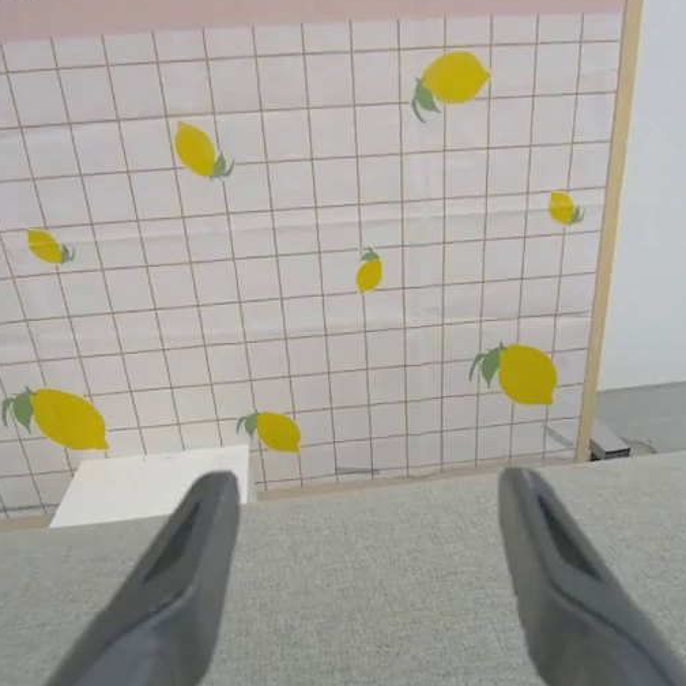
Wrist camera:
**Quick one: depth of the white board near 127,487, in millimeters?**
798 mm

